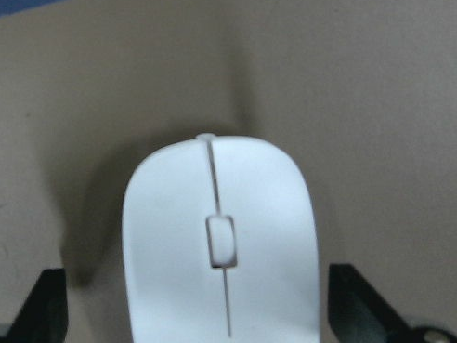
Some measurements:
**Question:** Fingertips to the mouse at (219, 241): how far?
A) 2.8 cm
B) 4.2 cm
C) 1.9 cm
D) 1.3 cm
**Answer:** B

